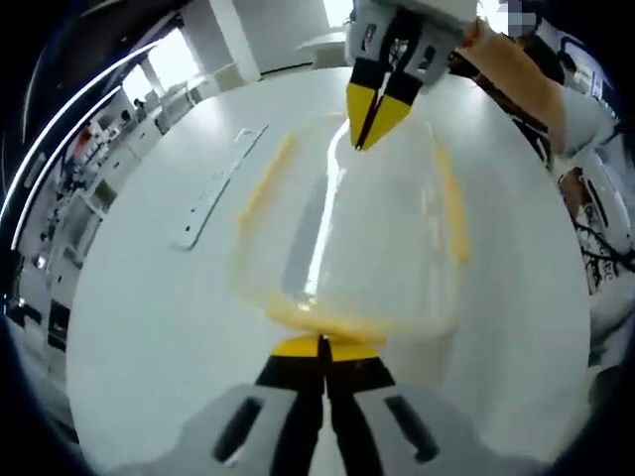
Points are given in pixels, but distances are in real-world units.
The estimated distance from the point at (478,262) to the point at (253,201) is 10.8 inches.
From where the picture was taken, the point at (478,262) is about 6.5 inches away.
The estimated depth of the point at (295,254) from the camera is 8.3 inches.
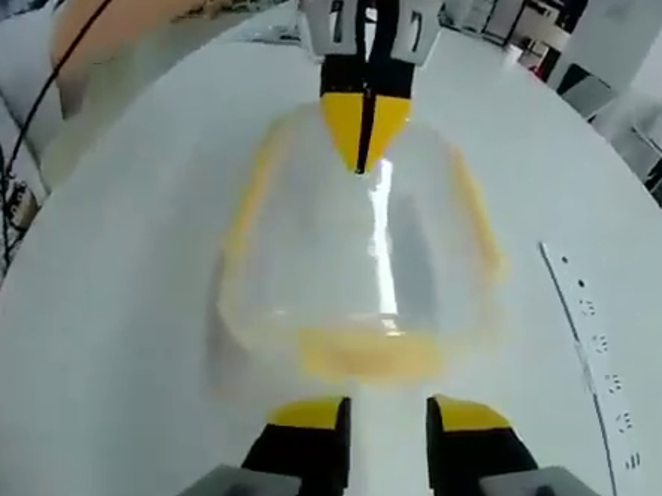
The estimated distance from the point at (253,215) to the point at (586,208) is 18.5 inches.
From where the picture was taken, the point at (428,171) is about 13.7 inches away.
The estimated depth of the point at (253,215) from the camera is 10.5 inches.
